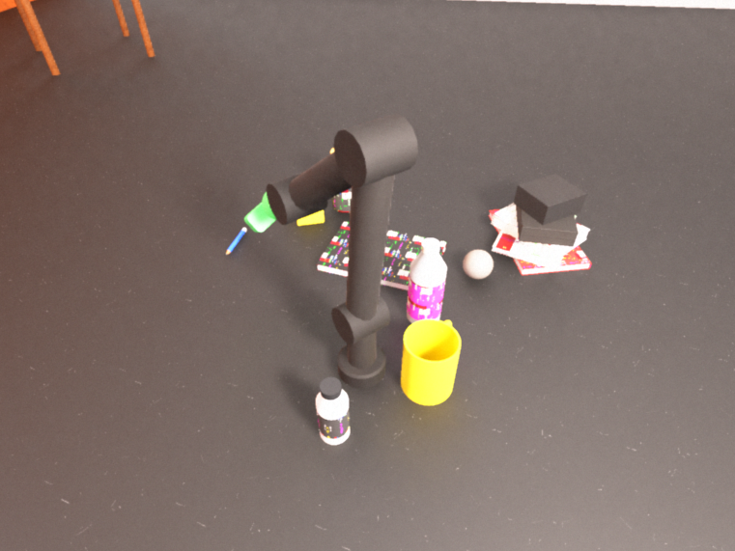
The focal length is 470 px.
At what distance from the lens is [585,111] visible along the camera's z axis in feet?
5.306

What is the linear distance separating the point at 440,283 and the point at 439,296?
3.5 centimetres

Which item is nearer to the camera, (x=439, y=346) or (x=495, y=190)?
(x=439, y=346)

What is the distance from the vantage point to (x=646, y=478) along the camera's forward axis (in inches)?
26.66

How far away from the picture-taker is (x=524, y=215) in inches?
39.52

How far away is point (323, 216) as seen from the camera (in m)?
1.129

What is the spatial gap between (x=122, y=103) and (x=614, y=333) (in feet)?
5.605

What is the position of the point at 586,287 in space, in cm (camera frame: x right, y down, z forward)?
(44.9, 2.4, 97.1)

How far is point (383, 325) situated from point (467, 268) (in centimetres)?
30.9

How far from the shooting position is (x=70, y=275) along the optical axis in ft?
3.293

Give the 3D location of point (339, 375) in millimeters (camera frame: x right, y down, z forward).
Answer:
(-47, 170, 805)

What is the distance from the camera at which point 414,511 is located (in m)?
0.644

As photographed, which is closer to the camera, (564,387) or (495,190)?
(564,387)

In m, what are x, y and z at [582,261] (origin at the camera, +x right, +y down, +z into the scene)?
(0.459, -0.031, 1.010)

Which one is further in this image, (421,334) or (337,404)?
(421,334)

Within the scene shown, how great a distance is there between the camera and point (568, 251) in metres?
1.015

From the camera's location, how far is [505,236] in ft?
3.463

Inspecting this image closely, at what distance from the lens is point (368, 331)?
2.320 feet

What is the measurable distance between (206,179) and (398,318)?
0.721 metres

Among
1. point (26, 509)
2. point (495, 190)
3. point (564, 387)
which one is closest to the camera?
point (26, 509)

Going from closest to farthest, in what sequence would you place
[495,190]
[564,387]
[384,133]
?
[384,133] < [564,387] < [495,190]

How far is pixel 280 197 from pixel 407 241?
0.459 meters

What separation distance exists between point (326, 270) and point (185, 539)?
1.794ft
